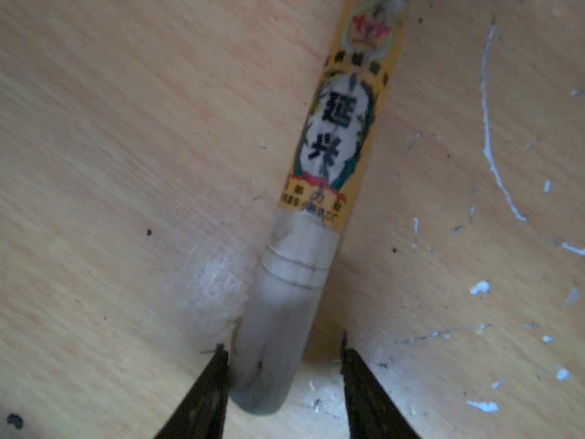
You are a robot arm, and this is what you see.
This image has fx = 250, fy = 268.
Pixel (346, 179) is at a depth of 8 cm.
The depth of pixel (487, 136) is 9 cm.
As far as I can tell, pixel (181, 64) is 9 cm from the camera.
